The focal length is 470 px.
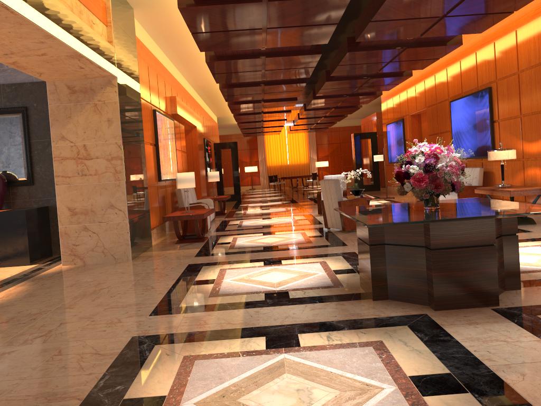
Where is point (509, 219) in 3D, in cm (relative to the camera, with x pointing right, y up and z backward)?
(210, -31, -410)

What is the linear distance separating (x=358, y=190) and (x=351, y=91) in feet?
14.5

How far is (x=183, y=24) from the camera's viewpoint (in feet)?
30.1

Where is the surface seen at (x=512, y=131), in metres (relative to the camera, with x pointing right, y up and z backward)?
(4.61, 1.00, -8.93)

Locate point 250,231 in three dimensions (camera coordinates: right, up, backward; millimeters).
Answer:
(-412, -951, -9474)

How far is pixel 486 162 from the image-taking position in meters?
10.1

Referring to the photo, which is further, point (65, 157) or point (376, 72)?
point (376, 72)

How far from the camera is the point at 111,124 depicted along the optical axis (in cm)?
693

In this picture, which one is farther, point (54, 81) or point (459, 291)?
point (54, 81)

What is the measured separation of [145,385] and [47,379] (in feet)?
2.23

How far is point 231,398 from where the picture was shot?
2.51 meters

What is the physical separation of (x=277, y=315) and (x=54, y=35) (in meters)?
3.59

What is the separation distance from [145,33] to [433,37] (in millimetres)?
5540

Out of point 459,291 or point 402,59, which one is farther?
point 402,59

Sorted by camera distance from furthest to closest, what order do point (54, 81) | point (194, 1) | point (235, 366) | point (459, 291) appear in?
1. point (54, 81)
2. point (194, 1)
3. point (459, 291)
4. point (235, 366)

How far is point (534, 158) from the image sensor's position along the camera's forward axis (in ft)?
27.2

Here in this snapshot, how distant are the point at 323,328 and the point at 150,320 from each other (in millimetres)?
1515

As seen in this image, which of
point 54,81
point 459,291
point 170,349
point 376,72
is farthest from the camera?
point 376,72

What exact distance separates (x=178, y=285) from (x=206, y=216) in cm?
313

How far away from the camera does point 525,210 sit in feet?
12.2

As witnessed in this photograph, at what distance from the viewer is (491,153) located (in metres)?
8.18

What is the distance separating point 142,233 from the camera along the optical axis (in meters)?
7.69

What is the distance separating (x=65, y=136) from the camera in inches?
272
